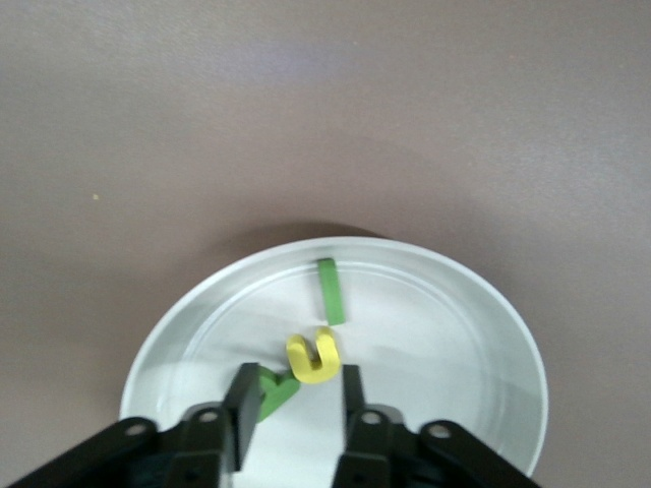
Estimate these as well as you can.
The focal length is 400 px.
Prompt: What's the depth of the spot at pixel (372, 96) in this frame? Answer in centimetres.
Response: about 16.9 centimetres

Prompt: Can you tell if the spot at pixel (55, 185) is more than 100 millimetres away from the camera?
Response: yes

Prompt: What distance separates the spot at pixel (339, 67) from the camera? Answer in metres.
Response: about 0.165 metres

